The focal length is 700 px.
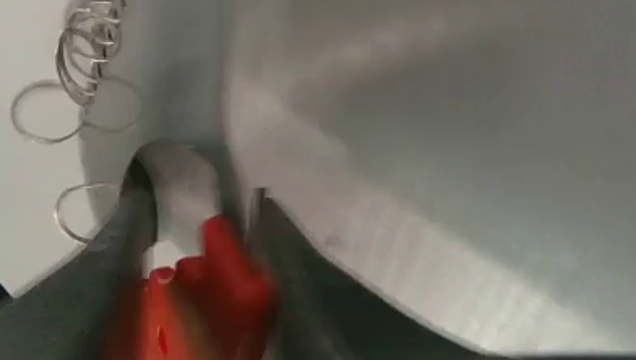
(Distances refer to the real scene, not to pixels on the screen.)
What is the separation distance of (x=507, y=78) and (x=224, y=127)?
0.253 ft

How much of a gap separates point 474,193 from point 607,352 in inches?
1.41

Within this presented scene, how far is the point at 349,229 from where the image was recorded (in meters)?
0.165

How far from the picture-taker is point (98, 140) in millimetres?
223

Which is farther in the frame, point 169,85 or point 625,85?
point 169,85

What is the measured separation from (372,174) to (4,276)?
26.0 cm

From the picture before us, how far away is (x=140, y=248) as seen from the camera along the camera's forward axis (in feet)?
0.423

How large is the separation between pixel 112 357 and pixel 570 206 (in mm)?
81

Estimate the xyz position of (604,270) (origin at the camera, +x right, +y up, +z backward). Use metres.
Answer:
(0.048, -0.015, -0.130)

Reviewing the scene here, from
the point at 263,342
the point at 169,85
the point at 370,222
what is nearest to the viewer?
the point at 263,342

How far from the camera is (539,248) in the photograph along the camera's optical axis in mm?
136

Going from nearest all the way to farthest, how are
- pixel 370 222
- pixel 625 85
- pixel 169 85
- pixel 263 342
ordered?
1. pixel 625 85
2. pixel 263 342
3. pixel 370 222
4. pixel 169 85

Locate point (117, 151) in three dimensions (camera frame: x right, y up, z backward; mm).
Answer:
(-64, 9, -217)

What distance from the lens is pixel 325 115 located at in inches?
6.08

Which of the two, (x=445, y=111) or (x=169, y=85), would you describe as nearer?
(x=445, y=111)

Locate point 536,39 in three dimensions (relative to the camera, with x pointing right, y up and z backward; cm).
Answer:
(3.5, 2.3, -11.8)

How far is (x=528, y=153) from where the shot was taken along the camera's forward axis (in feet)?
0.422

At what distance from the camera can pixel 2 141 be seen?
0.900 feet

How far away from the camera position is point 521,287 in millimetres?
143

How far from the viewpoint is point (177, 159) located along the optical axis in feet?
0.625

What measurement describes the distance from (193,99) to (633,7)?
108 millimetres

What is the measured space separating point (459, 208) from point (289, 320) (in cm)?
5.3
